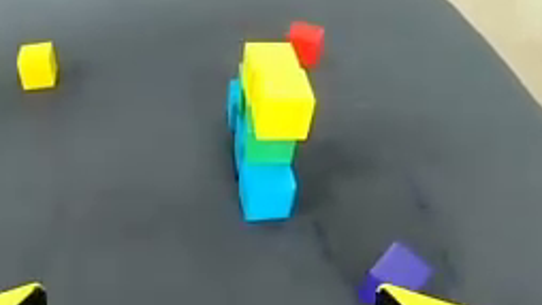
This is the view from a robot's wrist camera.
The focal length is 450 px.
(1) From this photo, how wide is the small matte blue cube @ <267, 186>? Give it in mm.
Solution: 35 mm
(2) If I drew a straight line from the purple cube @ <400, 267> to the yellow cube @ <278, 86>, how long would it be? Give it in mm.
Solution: 124 mm
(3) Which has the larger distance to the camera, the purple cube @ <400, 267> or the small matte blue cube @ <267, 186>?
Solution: the small matte blue cube
